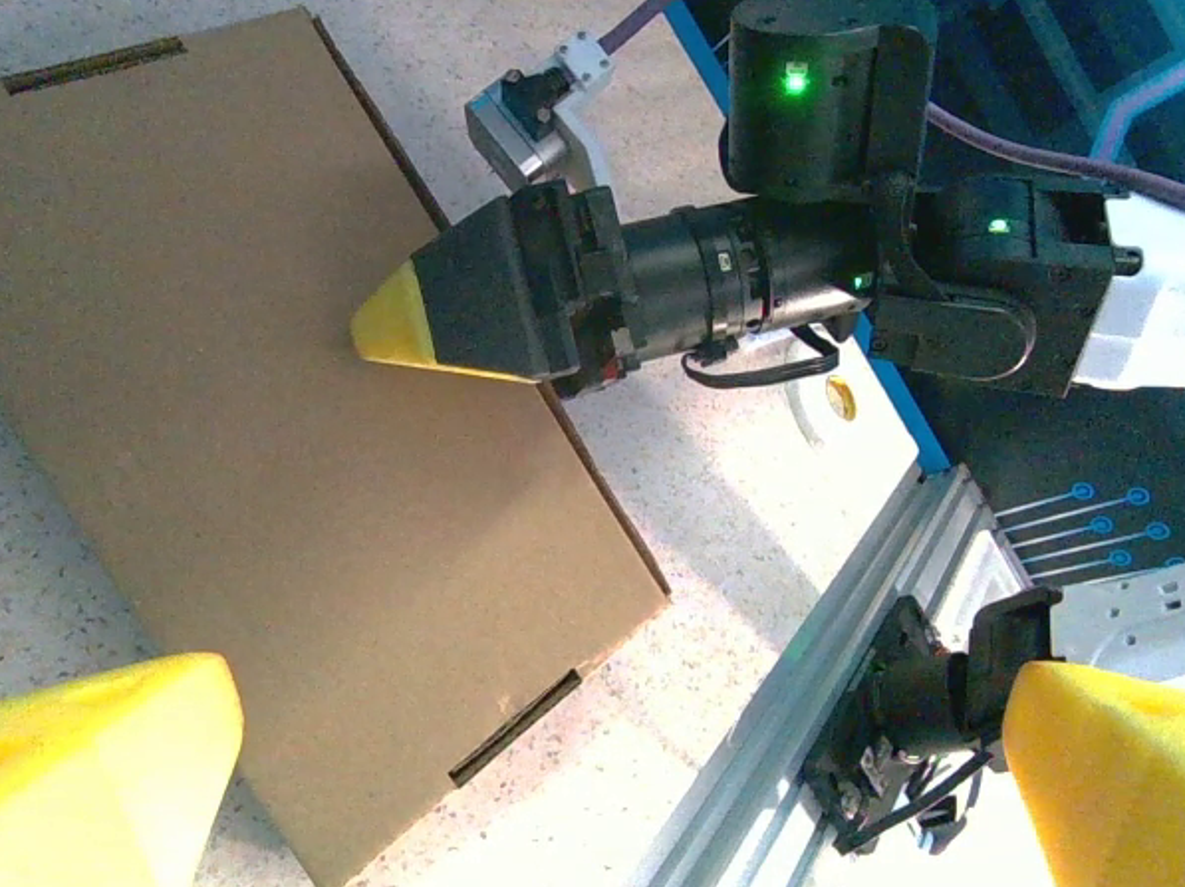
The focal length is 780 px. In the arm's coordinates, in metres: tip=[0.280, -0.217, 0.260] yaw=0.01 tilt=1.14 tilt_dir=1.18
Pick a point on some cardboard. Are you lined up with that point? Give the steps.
Cardboard: pixel (401, 552)
Going straight down, the gripper lands at: (147, 792)
Error right in the picture ≈ 0.046 m
Error up in the picture ≈ 0.077 m
Picture right, in the arm's axes = (cos(yaw), sin(yaw)) = (cos(0.01), sin(0.01)) = (1.000, 0.010)
Picture up, in the arm's axes = (-sin(yaw), cos(yaw)) = (-0.010, 1.000)
Move = error right * picture right + error up * picture up = 0.046 * (1.000, 0.010) + 0.077 * (-0.010, 1.000) = (0.045, 0.077) m
Target = tip + move = (0.280, -0.217) + (0.045, 0.077) = (0.325, -0.140) m
Length of the move = sqrt(0.045^2 + 0.077^2) = 0.089 m
Lined up (within 0.02 m)? 0.089 >= 0.02, so no
